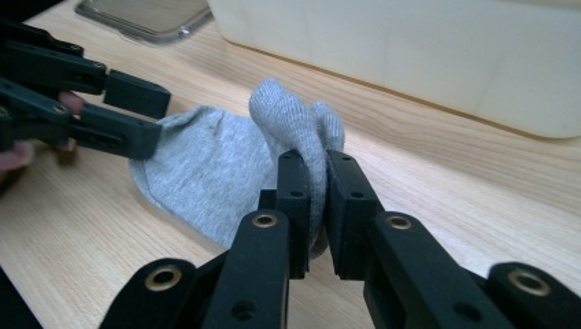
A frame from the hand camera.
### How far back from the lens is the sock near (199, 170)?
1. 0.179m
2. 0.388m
1.

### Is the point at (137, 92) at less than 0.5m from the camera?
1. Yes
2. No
1.

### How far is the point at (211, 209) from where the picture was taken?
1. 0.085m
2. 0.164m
2.

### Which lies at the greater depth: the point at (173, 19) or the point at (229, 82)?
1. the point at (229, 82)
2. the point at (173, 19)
2.

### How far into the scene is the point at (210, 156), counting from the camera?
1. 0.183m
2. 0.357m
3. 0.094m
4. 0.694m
1.

